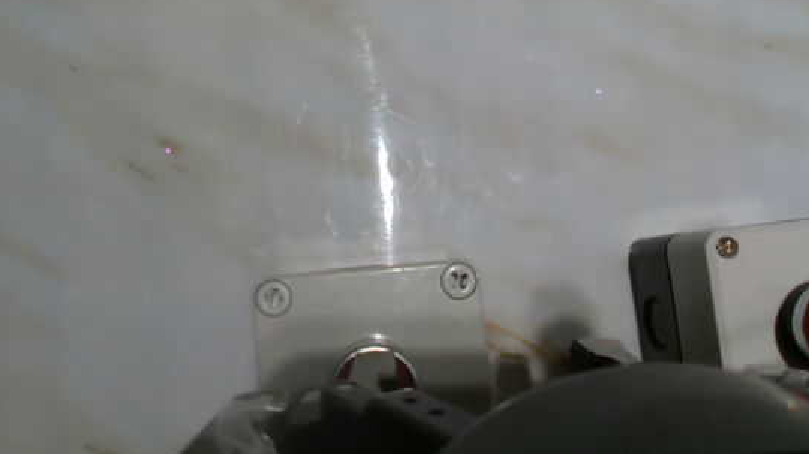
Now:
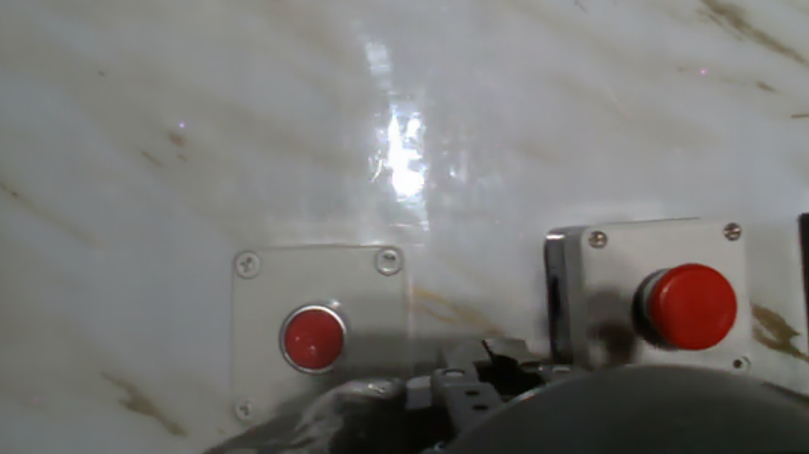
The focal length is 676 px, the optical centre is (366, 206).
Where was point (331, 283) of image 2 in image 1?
[386, 314]
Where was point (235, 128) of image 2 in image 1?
[241, 130]
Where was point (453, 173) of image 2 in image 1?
[509, 176]
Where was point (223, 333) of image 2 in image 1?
[234, 385]
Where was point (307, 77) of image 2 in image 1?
[327, 66]
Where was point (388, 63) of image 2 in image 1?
[424, 48]
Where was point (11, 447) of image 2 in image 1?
out of view
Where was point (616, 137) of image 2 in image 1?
[699, 126]
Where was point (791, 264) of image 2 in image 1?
out of view
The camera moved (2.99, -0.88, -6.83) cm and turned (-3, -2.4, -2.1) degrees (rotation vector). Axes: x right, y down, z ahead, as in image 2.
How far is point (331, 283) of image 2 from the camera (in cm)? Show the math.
Match in image 1: (386, 314)
Lens distortion: small
Without the rotation = (386, 314) rotated by (3, 2.4, 2.1) degrees = (411, 279)
Shift in x = 411 - 331 = 80 px
Pixels from centre = 411 - 366 = 45 px
Depth = (focal length * move right - pixels from centre * move ahead) / shift = (676 * 2.99 - 45 * (-6.83)) / 80 = (2021.24 - (-307.35)) / 80 = 2328.59 / 80 = 29.1 cm
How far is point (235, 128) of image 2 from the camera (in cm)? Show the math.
Match in image 1: (241, 130)
Lens distortion: small
Without the rotation = (241, 130) rotated by (3, 2.4, 2.1) degrees = (273, 91)
Shift in x = 273 - 235 = 38 px
Pixels from centre = 273 - 366 = -93 px
Depth = (focal length * move right - pixels from centre * move ahead) / shift = (676 * 2.99 - (-93) * (-6.83)) / 38 = (2021.24 - 635.19) / 38 = 1386.05 / 38 = 36.5 cm
